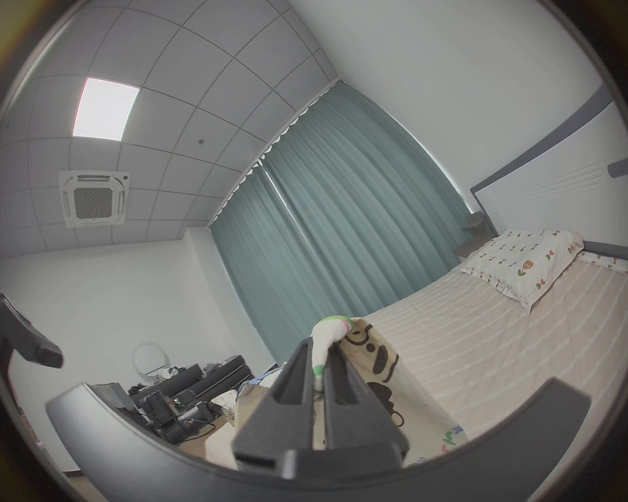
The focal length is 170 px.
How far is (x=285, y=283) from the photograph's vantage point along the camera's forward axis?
2278 millimetres

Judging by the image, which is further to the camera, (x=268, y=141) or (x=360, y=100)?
(x=268, y=141)

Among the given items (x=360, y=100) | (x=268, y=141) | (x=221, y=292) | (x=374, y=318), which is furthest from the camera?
(x=221, y=292)

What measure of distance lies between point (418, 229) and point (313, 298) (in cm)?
143.5

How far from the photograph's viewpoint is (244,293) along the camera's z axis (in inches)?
105.19

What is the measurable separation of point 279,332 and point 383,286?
1.681 m

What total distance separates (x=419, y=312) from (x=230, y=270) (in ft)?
9.371

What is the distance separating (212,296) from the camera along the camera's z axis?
2.409m

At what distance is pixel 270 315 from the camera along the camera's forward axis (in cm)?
246.7

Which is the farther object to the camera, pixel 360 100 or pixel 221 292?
pixel 221 292

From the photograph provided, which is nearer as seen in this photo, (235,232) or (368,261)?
(368,261)

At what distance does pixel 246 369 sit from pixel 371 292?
84.49 inches

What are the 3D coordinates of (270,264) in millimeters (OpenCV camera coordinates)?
(-613, 193, 2364)

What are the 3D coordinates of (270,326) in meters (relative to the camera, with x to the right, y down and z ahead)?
(-0.687, 1.172, 2.485)

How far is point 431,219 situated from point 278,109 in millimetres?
2184

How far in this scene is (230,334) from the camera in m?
2.290

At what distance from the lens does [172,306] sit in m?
2.093

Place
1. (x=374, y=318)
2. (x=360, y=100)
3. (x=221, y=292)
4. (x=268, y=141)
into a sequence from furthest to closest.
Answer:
(x=221, y=292) → (x=268, y=141) → (x=360, y=100) → (x=374, y=318)

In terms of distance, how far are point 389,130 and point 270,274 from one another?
7.646 ft

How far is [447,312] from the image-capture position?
2.342ft

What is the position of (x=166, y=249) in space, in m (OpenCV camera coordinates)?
(-2.658, -0.033, 2.469)

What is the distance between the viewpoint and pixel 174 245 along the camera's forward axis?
8.600ft

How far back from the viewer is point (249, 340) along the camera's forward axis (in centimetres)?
245.1
